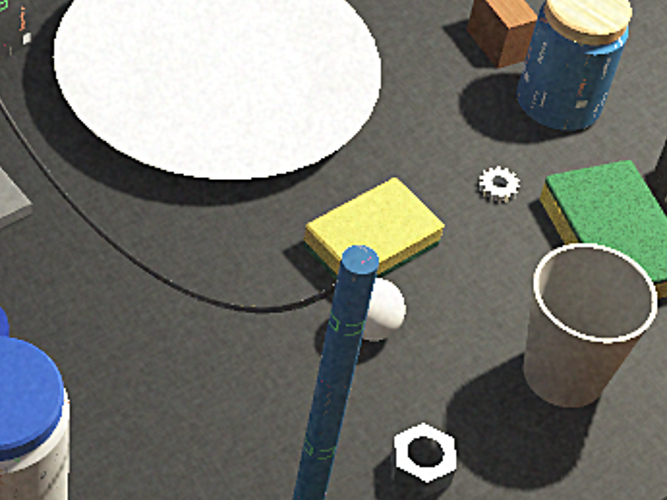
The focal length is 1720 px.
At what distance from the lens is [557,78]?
1294 mm

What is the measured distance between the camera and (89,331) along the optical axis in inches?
45.65

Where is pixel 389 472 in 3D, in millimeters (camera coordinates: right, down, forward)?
(36, 144, 1118)

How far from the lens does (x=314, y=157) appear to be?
1.255 m

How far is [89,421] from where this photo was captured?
3.652 feet

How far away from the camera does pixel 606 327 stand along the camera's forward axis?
1176 mm

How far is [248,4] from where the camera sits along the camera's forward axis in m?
1.376

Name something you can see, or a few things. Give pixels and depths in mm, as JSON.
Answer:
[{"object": "plate", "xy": [217, 64], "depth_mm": 1333}, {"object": "sponge", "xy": [619, 221], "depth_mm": 1251}]

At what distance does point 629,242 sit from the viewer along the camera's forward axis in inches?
48.76

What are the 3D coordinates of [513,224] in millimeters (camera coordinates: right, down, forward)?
(133, -19, 1270)

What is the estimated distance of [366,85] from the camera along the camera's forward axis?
51.72 inches
